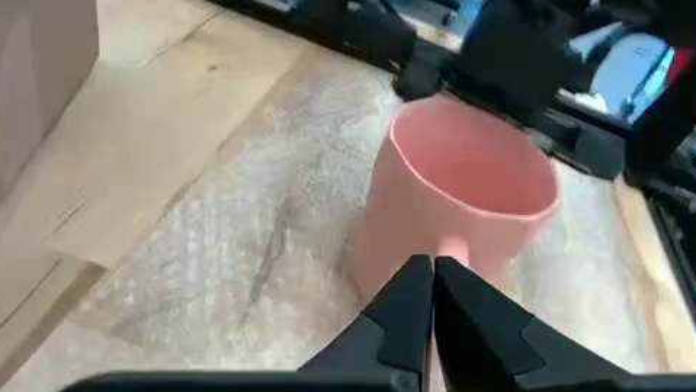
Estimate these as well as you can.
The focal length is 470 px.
Query: Where along the depth axis is pixel column 260, row 339, counting from the camera (centimeters)? A rough figure will do. Number only.
Result: 24
Query: Where along the depth axis is pixel column 214, row 344, counting from the camera (centimeters)? A rough figure will do. Number only.
Result: 23
Query: Where along the depth axis is pixel column 381, row 96, counting from the camera (centimeters)? A rough figure will do. Number only.
Result: 45
